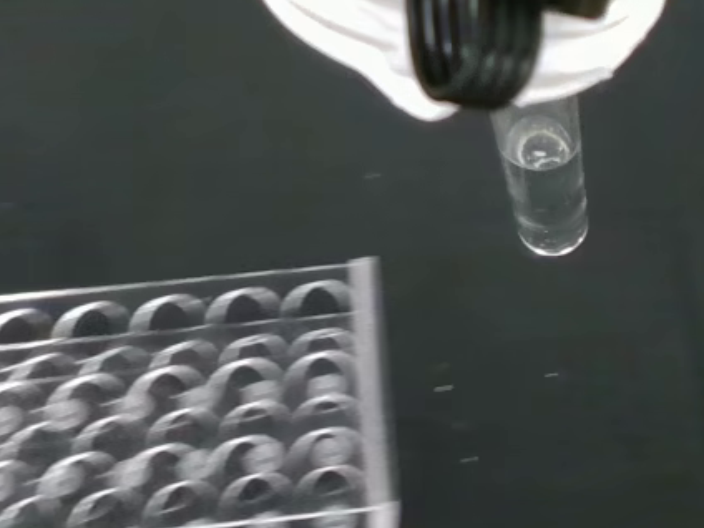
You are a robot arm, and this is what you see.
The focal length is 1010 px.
Prompt: please estimate depth for the surface at (429, 342)
In mm, please. Leave out the unit.
Response: 394

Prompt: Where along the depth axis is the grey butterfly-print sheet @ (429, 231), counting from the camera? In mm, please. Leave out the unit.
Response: Can't see any grey butterfly-print sheet

Prompt: Determine the distance from the surface at (100, 259) to the surface at (362, 163). In mm, please. Leave out the unit.
Response: 117

Prompt: Work out how far the rack @ (105, 429) is from the camera's viewpoint. In mm, please. Leave out the unit.
Response: 376

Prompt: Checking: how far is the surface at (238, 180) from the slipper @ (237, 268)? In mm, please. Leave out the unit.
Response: No slipper visible

